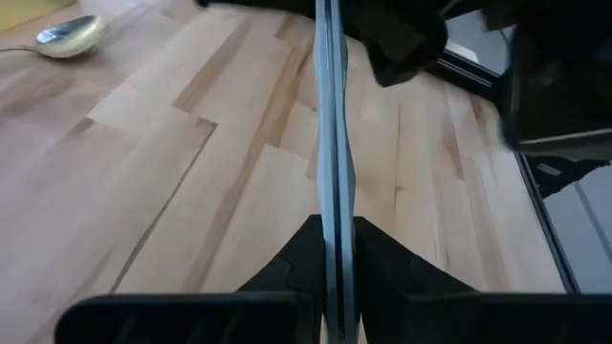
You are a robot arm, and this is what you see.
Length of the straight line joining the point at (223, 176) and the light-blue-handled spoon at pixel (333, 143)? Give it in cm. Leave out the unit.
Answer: 17
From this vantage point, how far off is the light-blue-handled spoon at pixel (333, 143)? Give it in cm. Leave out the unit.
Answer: 8
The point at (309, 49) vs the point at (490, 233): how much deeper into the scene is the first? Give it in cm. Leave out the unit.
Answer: 10
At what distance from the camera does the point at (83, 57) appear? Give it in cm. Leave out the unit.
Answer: 27
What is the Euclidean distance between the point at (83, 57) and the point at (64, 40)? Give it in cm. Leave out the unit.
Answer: 2
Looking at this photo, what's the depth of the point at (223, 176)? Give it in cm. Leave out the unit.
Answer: 24
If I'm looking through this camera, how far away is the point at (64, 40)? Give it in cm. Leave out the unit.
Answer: 25
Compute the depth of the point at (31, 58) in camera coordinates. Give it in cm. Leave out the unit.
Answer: 25
